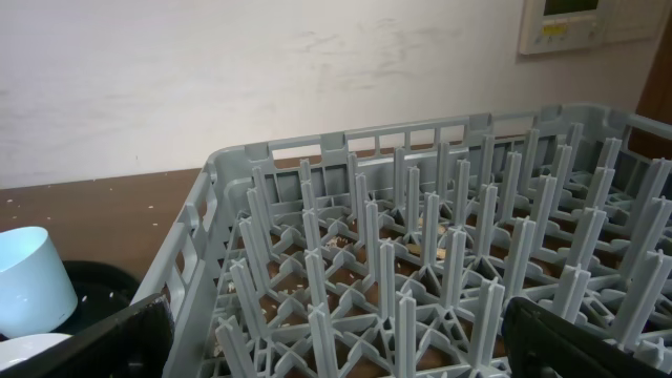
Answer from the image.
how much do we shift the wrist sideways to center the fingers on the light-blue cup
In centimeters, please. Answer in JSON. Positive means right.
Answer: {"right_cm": -26.5}
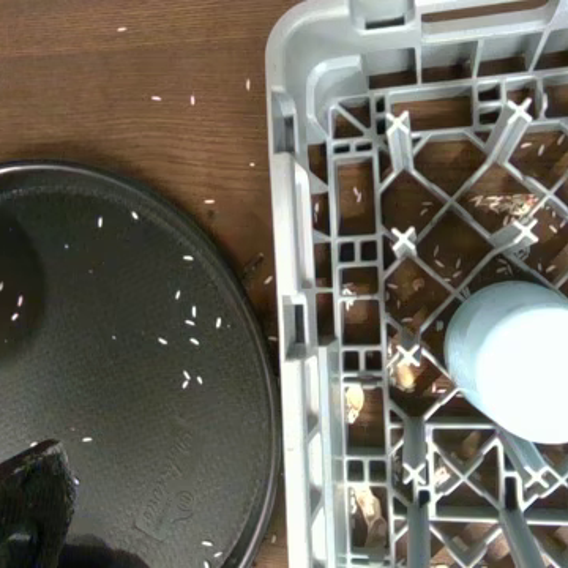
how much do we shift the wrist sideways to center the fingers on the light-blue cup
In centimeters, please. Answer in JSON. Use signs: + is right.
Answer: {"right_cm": 8.7}
